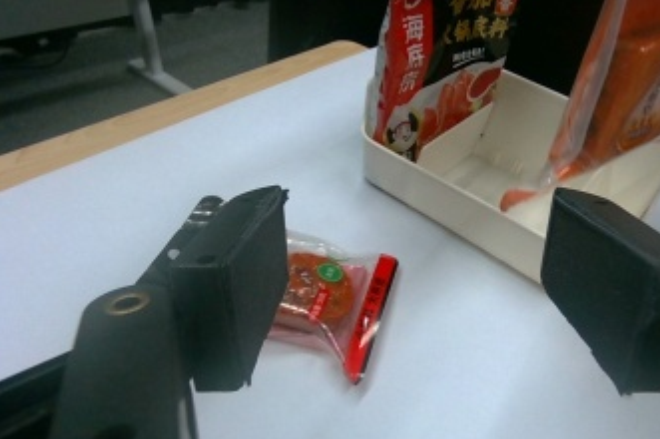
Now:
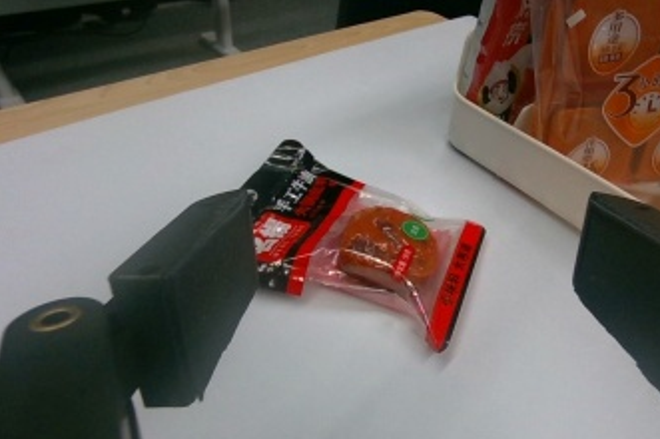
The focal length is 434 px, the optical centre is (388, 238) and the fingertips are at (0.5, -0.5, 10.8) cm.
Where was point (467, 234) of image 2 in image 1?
[381, 268]
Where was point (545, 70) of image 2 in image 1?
[445, 108]
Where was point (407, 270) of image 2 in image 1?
[322, 313]
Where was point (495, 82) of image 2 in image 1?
[397, 124]
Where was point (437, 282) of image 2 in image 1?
[352, 319]
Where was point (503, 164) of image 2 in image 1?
[414, 196]
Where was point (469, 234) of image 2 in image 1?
[383, 268]
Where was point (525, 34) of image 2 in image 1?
[418, 81]
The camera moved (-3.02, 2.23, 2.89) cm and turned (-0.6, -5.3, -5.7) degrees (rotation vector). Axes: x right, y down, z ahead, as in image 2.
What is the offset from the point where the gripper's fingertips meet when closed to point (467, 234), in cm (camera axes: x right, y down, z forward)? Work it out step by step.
Same point in image 1: (381, 268)
Lens distortion: small
Corrected for the turn = (381, 268) rotated by (0.6, 5.3, 5.7) degrees = (418, 265)
Disparity in x = 418 − 467 = -49 px
Pixels from centre = 418 − 388 = 30 px
Depth = (focal length × move right − pixels from centre × move ahead) ÷ disparity = (434 × (-3.02) − 30 × 2.89) ÷ (-49) = (-1310.68 − 86.7) ÷ (-49) = -1397.38 ÷ (-49) = 28.5 cm
Right of the camera = (x − centre x) × depth ÷ focal length = (467 − 388) × 28.5 ÷ 434 = 5.2 cm
Down from the camera = (y − centre y) × depth ÷ focal length = (234 − 238) × 28.5 ÷ 434 = -0.3 cm
Offset = (right, down, depth) − fingertips = (5.2, -0.3, 28.5) − (0.5, -0.5, 10.8) = (4.7, 0.2, 17.7) cm
Would closing now pinch that exact spot? no
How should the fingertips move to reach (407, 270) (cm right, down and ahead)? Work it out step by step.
Same point in image 1: (322, 313)
Lens distortion: small
Corrected for the turn = (322, 313) rotated by (0.6, 5.3, 5.7) degrees = (356, 303)
Disparity in x = 356 − 407 = -51 px
Pixels from centre = 356 − 388 = -32 px
Depth = (focal length × move right − pixels from centre × move ahead) ÷ disparity = (434 × (-3.02) − (-32) × 2.89) ÷ (-51) = (-1310.68 − (-92.48)) ÷ (-51) = -1218.2 ÷ (-51) = 23.9 cm
Right of the camera = (x − centre x) × depth ÷ focal length = (407 − 388) × 23.9 ÷ 434 = 1.0 cm
Down from the camera = (y − centre y) × depth ÷ focal length = (270 − 238) × 23.9 ÷ 434 = 1.8 cm
Offset = (right, down, depth) − fingertips = (1.0, 1.8, 23.9) − (0.5, -0.5, 10.8) = (0.5, 2.3, 13.1) cm
Would closing now pinch that exact spot? no
